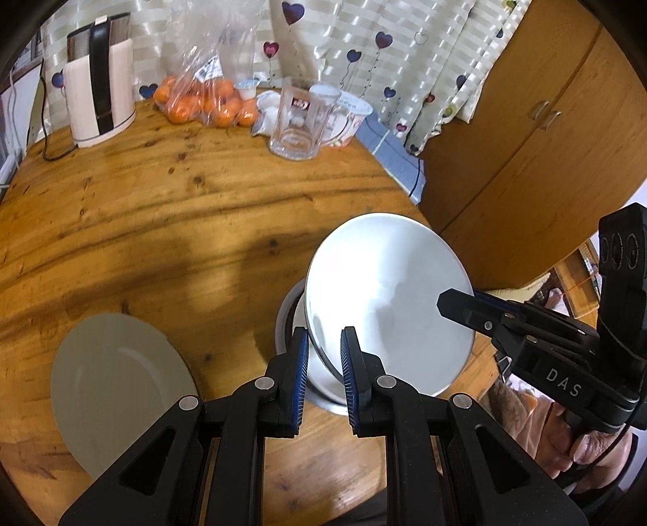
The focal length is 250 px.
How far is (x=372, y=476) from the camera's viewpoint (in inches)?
6.88

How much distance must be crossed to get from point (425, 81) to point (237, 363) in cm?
96.2

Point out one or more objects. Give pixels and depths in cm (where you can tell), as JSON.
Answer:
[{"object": "electric kettle", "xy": [101, 101]}, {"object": "pale plate", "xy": [117, 389]}, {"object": "round wooden table", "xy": [170, 211], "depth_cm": 24.7}, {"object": "glass mug", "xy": [297, 121]}, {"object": "metal bowl", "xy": [289, 324]}, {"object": "wooden cabinet", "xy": [546, 121]}]

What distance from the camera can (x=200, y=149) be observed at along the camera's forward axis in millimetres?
311

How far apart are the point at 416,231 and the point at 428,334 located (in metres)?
0.071

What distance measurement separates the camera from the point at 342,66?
0.539 metres

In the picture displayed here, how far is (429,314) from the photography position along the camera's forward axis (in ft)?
0.532

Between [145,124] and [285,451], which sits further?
[145,124]

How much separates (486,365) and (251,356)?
1.015ft

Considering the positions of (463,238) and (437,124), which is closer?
(437,124)

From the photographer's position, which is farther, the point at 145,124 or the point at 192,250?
the point at 145,124

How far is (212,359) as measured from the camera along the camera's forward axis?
0.192 meters

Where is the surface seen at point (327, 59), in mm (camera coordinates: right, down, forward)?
(17, -597, 511)

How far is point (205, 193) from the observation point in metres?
0.274

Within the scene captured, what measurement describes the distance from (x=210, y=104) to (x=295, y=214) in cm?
26.5

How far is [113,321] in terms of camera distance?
14.5cm

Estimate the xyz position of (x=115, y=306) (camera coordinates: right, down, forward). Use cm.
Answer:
(-20.0, 3.4, 17.8)

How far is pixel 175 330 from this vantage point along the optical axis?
192 mm
